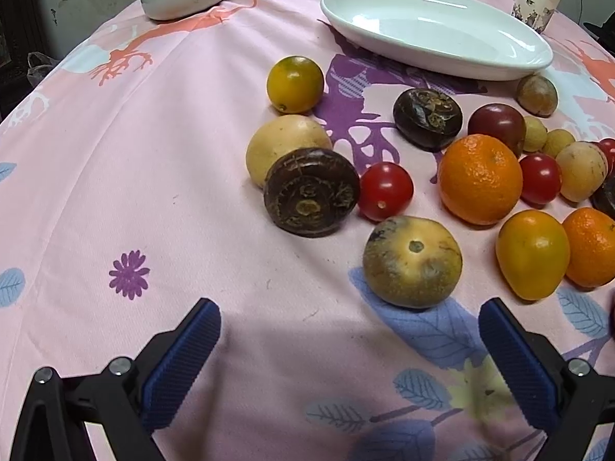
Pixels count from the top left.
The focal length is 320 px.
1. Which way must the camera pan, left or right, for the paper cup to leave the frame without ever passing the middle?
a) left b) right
a
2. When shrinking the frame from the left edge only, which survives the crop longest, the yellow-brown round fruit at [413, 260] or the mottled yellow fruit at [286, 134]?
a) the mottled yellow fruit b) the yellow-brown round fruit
b
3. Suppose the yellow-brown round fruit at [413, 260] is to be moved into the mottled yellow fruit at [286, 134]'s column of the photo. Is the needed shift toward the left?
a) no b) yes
b
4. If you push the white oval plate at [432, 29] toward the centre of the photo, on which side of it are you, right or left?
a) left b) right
b
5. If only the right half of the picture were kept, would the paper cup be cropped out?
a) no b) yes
a
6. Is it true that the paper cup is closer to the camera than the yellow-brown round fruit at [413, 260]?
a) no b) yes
a
